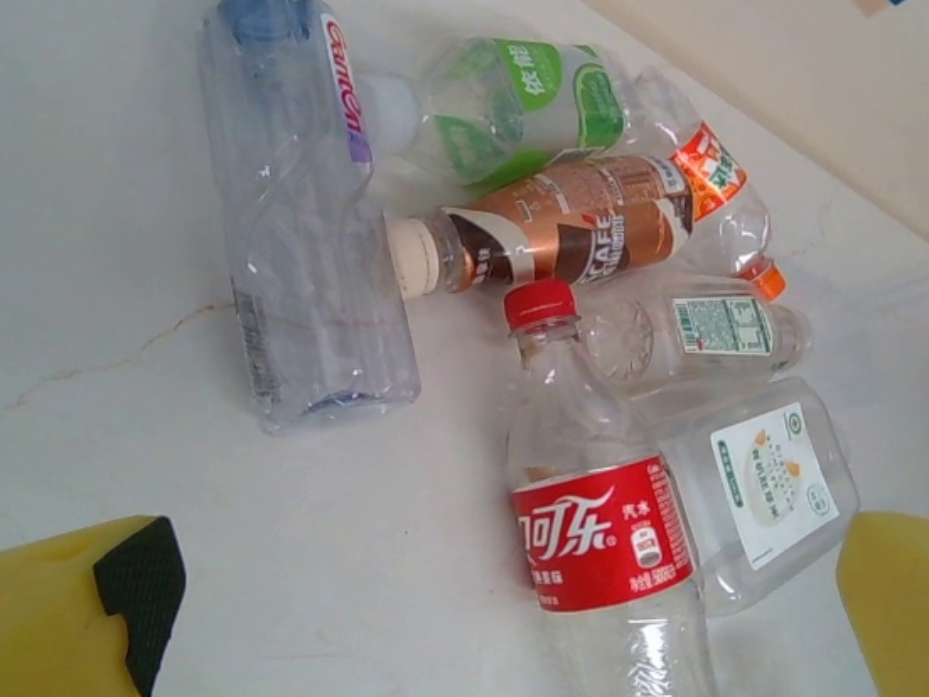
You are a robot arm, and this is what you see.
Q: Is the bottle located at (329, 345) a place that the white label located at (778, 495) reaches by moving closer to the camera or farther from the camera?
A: closer
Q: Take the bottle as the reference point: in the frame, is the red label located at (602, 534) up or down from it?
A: down
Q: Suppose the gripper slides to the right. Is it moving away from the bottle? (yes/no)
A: Yes.
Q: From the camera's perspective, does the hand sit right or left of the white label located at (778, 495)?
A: left
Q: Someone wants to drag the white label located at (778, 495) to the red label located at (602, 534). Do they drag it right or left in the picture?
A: left
